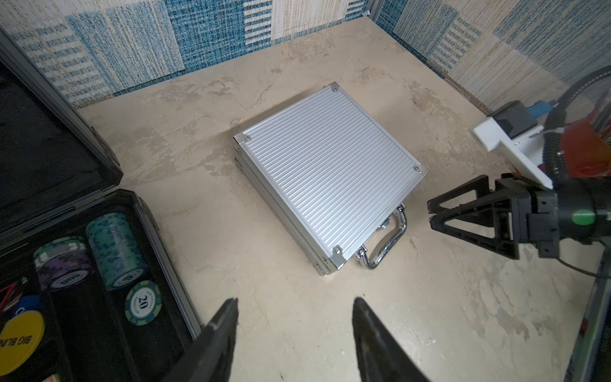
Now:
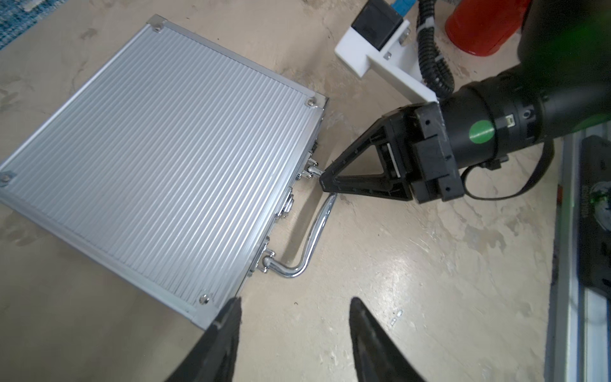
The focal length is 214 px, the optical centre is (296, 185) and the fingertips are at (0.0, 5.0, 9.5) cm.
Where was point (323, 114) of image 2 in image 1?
[421, 179]
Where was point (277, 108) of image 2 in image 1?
[395, 163]
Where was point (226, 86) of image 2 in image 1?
[368, 138]
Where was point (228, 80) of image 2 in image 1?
[369, 135]
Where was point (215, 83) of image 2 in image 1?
[361, 134]
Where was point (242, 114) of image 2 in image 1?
[374, 158]
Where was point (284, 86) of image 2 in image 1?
[402, 152]
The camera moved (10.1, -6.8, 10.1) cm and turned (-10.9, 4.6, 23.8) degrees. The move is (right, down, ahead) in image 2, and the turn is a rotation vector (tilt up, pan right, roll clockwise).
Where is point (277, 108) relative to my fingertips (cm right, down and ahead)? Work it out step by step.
Same point in image 1: (395, 163)
Lens distortion: small
Corrected for the turn = (395, 163) rotated by (10.9, -4.6, -23.8) degrees = (354, 87)
Shift in x = 354 - 277 = 77 px
Pixels from centre = 354 - 296 = 58 px
Depth = (focal length × move right - pixels from centre × move ahead) / shift = (214 × 10.1 - 58 × 10.1) / 77 = (2161.4 - 585.8) / 77 = 1575.6 / 77 = 20.5 cm
Right of the camera ≈ -1.8 cm
Down from the camera ≈ -6.9 cm
Offset = (right, down, depth) - fingertips = (-1.8, -6.9, 20.5) - (0.0, 5.0, 9.5) = (-1.8, -11.9, 11.0) cm
If I closed now, would that point be between the fingertips? no
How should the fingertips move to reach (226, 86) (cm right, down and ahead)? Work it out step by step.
Same point in image 1: (368, 138)
Lens distortion: small
Corrected for the turn = (368, 138) rotated by (10.9, -4.6, -23.8) degrees = (320, 72)
Shift in x = 320 - 226 = 94 px
Pixels from centre = 320 - 296 = 24 px
Depth = (focal length × move right - pixels from centre × move ahead) / shift = (214 × 10.1 - 24 × 10.1) / 94 = (2161.4 - 242.4) / 94 = 1919 / 94 = 20.4 cm
Right of the camera ≈ -6.6 cm
Down from the camera ≈ -8.9 cm
Offset = (right, down, depth) - fingertips = (-6.6, -8.9, 20.4) - (0.0, 5.0, 9.5) = (-6.6, -13.9, 10.9) cm
If I closed now, would that point be between the fingertips? no
